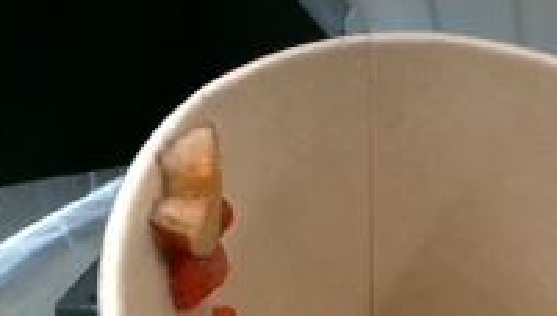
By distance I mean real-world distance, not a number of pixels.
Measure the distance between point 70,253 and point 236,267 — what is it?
12.0 cm

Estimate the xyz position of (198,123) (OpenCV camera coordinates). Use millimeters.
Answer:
(-12, -5, 91)

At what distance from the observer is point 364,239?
0.452ft

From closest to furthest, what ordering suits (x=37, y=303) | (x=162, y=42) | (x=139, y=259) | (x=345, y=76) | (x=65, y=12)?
(x=139, y=259) → (x=345, y=76) → (x=37, y=303) → (x=65, y=12) → (x=162, y=42)

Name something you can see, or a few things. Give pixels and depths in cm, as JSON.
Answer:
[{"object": "paper cup", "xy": [453, 278], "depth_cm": 14.2}]

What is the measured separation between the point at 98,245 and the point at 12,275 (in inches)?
1.33

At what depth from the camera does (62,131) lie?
0.842m

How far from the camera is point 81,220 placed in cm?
20.9

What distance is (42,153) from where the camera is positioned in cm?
85.1

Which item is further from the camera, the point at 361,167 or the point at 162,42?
the point at 162,42

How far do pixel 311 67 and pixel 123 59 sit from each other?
75.6 centimetres

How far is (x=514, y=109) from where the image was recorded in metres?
0.101

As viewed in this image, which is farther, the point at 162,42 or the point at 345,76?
the point at 162,42

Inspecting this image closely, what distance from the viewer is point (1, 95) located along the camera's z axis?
79.2 centimetres

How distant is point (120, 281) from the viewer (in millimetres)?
71

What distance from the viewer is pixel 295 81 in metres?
0.099

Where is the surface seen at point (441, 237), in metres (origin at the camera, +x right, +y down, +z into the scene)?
(0.038, 0.018, 0.134)
